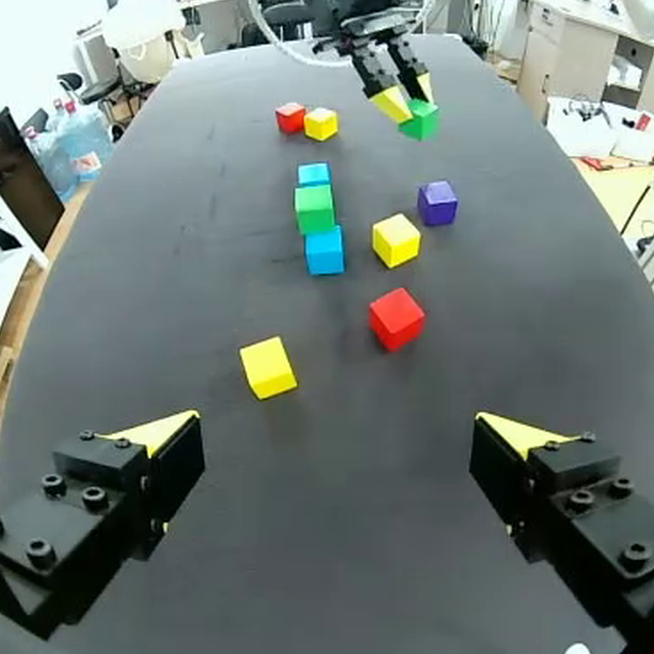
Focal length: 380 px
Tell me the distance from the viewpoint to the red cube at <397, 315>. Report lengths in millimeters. 269 mm
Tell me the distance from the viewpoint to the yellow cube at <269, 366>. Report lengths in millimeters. 251 mm
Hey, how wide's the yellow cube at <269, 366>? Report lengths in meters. 0.032 m
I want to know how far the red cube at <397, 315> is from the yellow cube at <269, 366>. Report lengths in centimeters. 9.8 cm
